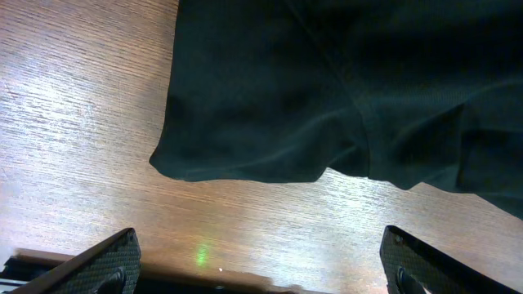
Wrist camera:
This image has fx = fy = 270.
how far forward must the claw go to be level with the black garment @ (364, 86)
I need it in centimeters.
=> 4.7
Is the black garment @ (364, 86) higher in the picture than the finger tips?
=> yes
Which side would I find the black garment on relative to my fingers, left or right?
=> right
